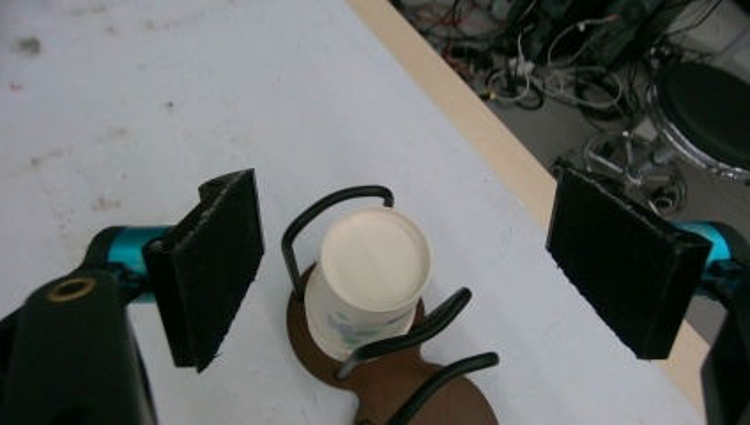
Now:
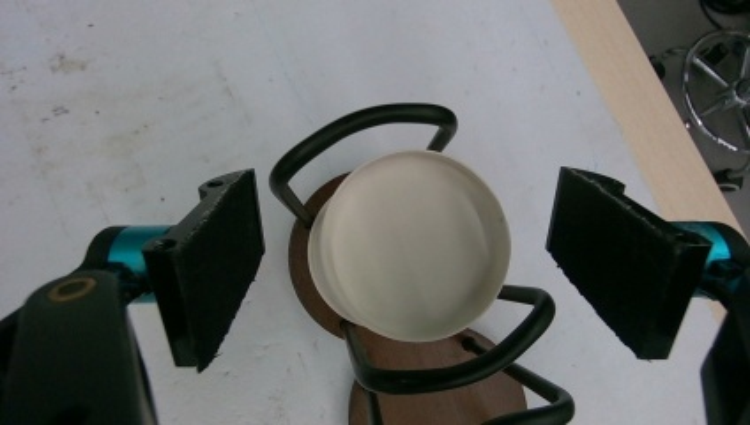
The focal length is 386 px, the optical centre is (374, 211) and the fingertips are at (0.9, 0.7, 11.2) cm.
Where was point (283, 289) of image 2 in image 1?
[285, 356]
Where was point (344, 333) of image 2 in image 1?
[340, 383]
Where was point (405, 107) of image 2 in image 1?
[360, 187]
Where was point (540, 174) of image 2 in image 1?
[470, 241]
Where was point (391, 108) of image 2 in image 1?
[352, 189]
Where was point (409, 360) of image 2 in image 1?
[394, 396]
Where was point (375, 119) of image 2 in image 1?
[343, 195]
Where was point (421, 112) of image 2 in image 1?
[371, 190]
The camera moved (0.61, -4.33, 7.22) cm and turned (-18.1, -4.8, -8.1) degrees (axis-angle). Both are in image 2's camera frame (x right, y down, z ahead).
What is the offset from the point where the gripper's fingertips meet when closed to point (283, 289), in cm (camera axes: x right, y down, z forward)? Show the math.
In image 1: (285, 356)
Lens distortion: small
Corrected for the turn = (285, 356) rotated by (18.1, 4.8, 8.1) degrees = (313, 216)
Parallax in y = 216 - 289 = -73 px
Pixels from centre = 216 - 211 = 5 px
Depth = (focal length * move down - pixels from centre * move ahead) / parallax = (386 * (-4.33) - 5 * 7.22) / (-73) = (-1671.38 - 36.1) / (-73) = -1707.48 / (-73) = 23.4 cm
Right of the camera = (x - centre x) * depth / focal length = (283 - 374) * 23.4 / 386 = -5.5 cm
Down from the camera = (y - centre y) * depth / focal length = (289 - 211) * 23.4 / 386 = 4.7 cm
From the fingertips = (right, down, depth) - fingertips = (-5.5, 4.7, 23.4) - (0.9, 0.7, 11.2) = (-6.4, 4.0, 12.2) cm
Between the fingers? no
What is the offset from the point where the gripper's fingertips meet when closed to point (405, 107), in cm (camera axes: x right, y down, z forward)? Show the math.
In image 1: (360, 187)
Lens distortion: small
Corrected for the turn = (360, 187) rotated by (18.1, 4.8, 8.1) degrees = (406, 58)
Parallax in y = 58 - 107 = -49 px
Pixels from centre = 58 - 211 = -153 px
Depth = (focal length * move down - pixels from centre * move ahead) / parallax = (386 * (-4.33) - (-153) * 7.22) / (-49) = (-1671.38 - (-1104.66)) / (-49) = -566.72 / (-49) = 11.6 cm
Right of the camera = (x - centre x) * depth / focal length = (405 - 374) * 11.6 / 386 = 0.9 cm
Down from the camera = (y - centre y) * depth / focal length = (107 - 211) * 11.6 / 386 = -3.1 cm
From the fingertips = (right, down, depth) - fingertips = (0.9, -3.1, 11.6) - (0.9, 0.7, 11.2) = (0.0, -3.8, 0.4) cm
Between the fingers? no
